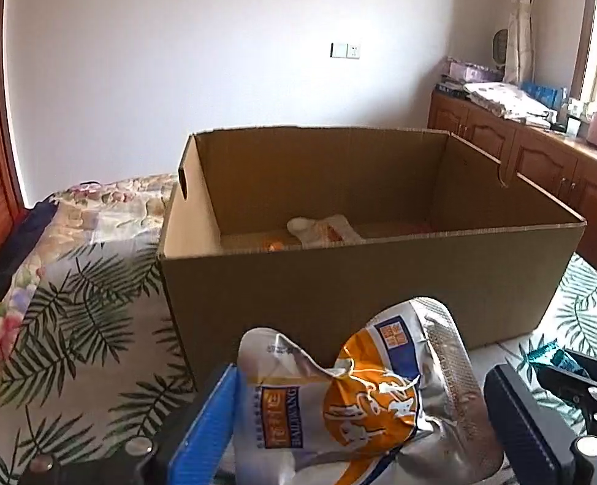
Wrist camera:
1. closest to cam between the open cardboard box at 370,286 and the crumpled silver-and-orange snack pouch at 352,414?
crumpled silver-and-orange snack pouch
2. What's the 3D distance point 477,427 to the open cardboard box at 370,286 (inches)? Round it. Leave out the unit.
5
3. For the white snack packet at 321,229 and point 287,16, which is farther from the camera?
point 287,16
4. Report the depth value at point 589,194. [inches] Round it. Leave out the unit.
44
